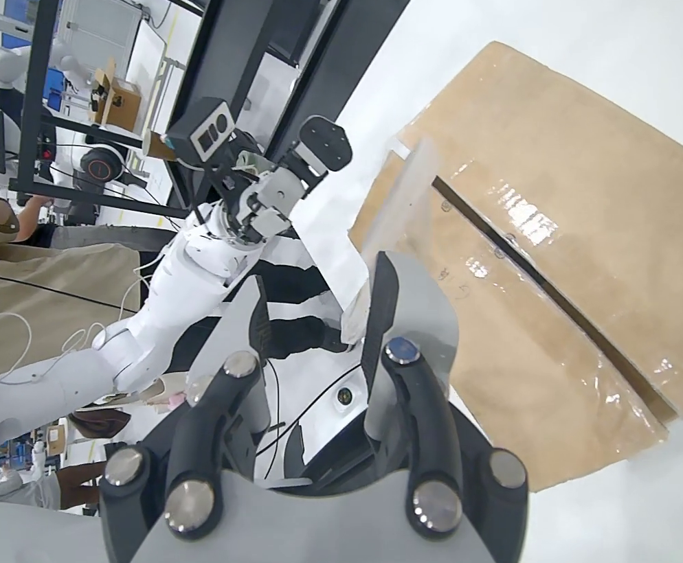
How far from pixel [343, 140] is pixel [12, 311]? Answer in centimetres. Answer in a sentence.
They're about 80.0cm apart.
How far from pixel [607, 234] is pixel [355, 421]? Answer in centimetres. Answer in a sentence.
They're about 81.7cm apart.
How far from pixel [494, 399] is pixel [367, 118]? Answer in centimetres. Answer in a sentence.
They're about 52.6cm apart.
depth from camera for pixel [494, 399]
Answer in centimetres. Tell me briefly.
Close to 28.2cm.
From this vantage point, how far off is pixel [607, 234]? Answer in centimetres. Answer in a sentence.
It's about 21.9cm away.
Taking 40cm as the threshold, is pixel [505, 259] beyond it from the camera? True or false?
False.
